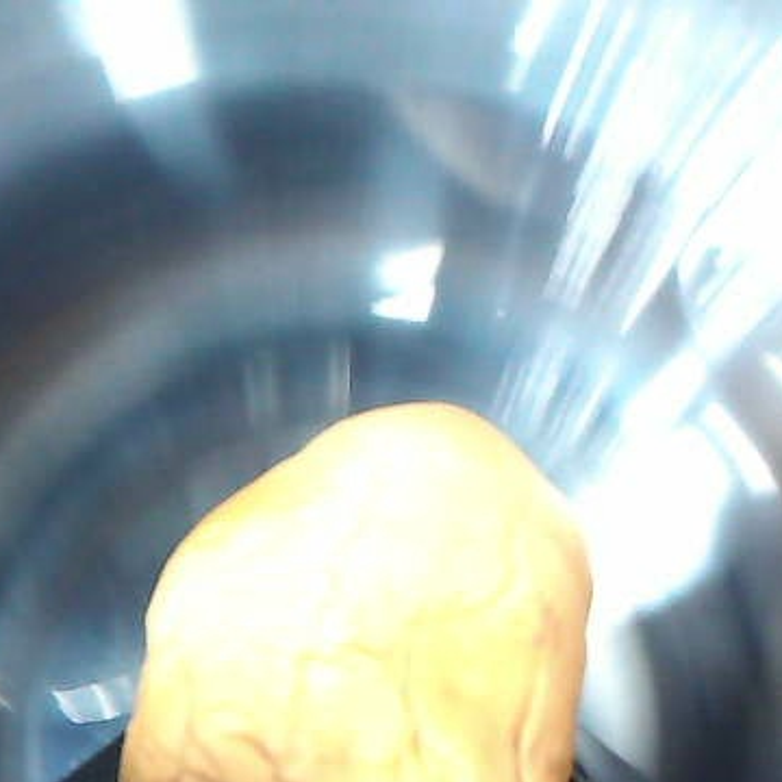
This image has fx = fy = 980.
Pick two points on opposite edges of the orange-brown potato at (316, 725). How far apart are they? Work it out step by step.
Actual size ≈ 4.2 cm
Endpoints: (137, 714), (573, 742)
Size in the image = sqrt((573 - 137)^2 + (742 - 714)^2) = 437 px
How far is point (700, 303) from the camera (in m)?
0.162
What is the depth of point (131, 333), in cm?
20.4
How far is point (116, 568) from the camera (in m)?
0.232
